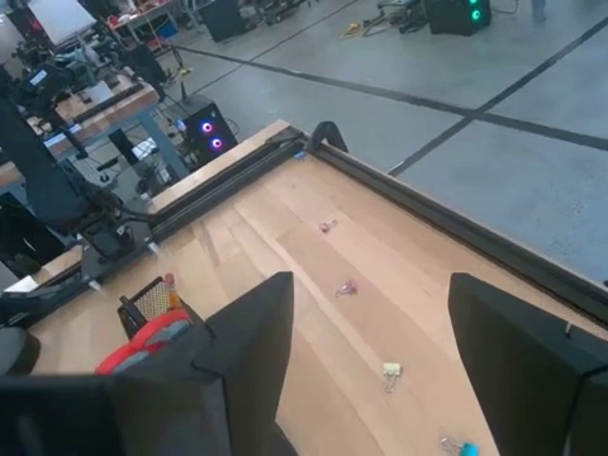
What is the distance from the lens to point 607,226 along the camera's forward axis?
1.360 meters

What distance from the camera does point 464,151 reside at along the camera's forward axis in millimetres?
2029

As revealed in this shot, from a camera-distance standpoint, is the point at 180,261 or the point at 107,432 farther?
the point at 180,261

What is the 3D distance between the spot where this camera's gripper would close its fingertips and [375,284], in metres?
0.346

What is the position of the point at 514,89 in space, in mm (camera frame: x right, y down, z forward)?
(1228, -807, 2275)

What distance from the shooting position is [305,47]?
462.0 centimetres

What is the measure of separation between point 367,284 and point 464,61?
2.866 m

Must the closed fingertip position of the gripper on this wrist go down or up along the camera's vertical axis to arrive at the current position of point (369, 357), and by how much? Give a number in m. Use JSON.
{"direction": "down", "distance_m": 0.103}

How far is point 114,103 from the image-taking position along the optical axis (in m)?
1.920

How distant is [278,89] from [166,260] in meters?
3.530

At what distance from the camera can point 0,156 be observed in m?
2.033

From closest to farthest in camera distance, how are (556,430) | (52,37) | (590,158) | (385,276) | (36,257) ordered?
1. (556,430)
2. (385,276)
3. (590,158)
4. (36,257)
5. (52,37)

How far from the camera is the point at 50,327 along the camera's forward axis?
66.1 centimetres

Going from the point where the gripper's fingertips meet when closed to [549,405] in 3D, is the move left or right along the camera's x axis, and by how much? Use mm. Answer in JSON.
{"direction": "right", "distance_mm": 19}

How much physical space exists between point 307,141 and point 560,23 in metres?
2.882

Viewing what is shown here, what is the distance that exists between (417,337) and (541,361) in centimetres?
32.7

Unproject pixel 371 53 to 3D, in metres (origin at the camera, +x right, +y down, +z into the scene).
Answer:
(0.618, -1.571, 3.647)

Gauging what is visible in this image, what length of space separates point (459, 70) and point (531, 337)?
3.063m

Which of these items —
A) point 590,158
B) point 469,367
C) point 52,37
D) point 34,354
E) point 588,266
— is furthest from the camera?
point 52,37

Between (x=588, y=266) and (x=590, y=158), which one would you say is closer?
(x=588, y=266)

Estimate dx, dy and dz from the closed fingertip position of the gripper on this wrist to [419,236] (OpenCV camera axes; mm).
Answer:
(117, -9, 364)

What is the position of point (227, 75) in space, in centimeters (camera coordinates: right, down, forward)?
(-91.3, -184.8, 504.3)

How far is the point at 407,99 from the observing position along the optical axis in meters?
2.712

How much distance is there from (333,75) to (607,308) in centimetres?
359.6

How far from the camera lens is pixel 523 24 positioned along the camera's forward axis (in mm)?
2866

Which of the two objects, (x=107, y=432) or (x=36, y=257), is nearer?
(x=107, y=432)

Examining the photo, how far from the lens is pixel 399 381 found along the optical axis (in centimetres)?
34.9
